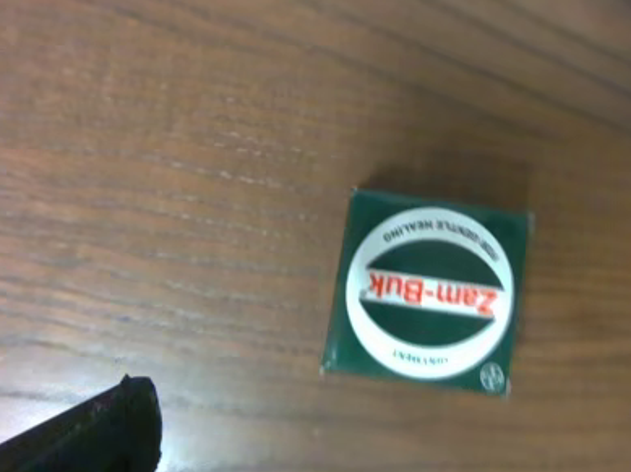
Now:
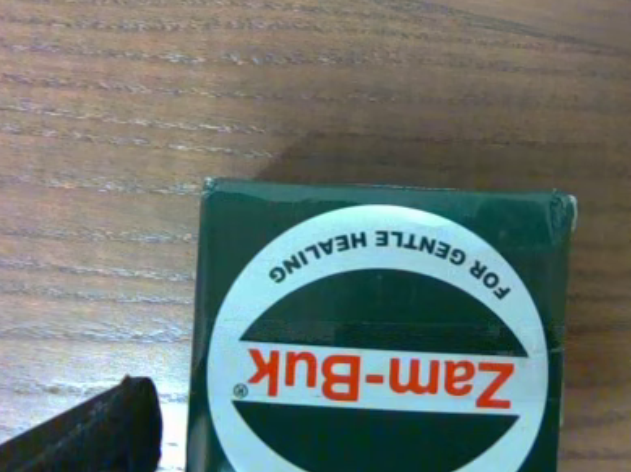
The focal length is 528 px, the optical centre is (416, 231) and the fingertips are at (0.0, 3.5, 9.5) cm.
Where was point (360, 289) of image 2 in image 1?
[427, 248]
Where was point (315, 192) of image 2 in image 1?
[408, 198]
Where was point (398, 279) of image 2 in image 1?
[445, 245]
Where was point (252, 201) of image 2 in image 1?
[376, 201]
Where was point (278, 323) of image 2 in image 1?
[384, 261]
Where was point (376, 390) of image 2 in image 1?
[429, 298]
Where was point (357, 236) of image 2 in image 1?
[428, 222]
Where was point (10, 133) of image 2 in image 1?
[219, 148]
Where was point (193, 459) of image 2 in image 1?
[333, 328]
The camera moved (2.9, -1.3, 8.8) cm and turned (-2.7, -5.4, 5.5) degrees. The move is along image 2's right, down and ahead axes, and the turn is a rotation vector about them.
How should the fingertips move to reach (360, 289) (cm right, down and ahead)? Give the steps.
Match in image 1: (427, 248)
Lens distortion: small
With the camera's turn undone = (427, 248) rotated by (2.7, 5.4, -5.5) degrees = (477, 220)
Disparity in x = 477 − 360 = 117 px
Pixels from centre = 477 − 416 = 61 px
Depth = (focal length × move right − pixels from centre × move ahead) / disparity = (528 × 2.9 − 61 × 8.8) / 117 = (1531.2 − 536.8) / 117 = 994.4 / 117 = 8.5 cm
Right of the camera = (x − centre x) × depth / focal length = (360 − 416) × 8.5 / 528 = -0.9 cm
Down from the camera = (y − centre y) × depth / focal length = (289 − 231) × 8.5 / 528 = 0.9 cm
Offset = (right, down, depth) − fingertips = (-0.9, 0.9, 8.5) − (0.0, 3.5, 9.5) = (-0.9, -2.6, -1.0) cm
Between the fingers? no
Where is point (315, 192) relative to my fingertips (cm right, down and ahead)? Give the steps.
Match in image 1: (408, 198)
Lens distortion: small
With the camera's turn undone = (408, 198) rotated by (2.7, 5.4, -5.5) degrees = (453, 171)
Disparity in x = 453 − 315 = 138 px
Pixels from centre = 453 − 416 = 37 px
Depth = (focal length × move right − pixels from centre × move ahead) / disparity = (528 × 2.9 − 37 × 8.8) / 138 = (1531.2 − 325.6) / 138 = 1205.6 / 138 = 8.7 cm
Right of the camera = (x − centre x) × depth / focal length = (315 − 416) × 8.7 / 528 = -1.7 cm
Down from the camera = (y − centre y) × depth / focal length = (192 − 231) × 8.7 / 528 = -0.6 cm
Offset = (right, down, depth) − fingertips = (-1.7, -0.6, 8.7) − (0.0, 3.5, 9.5) = (-1.7, -4.1, -0.8) cm
Between the fingers? no
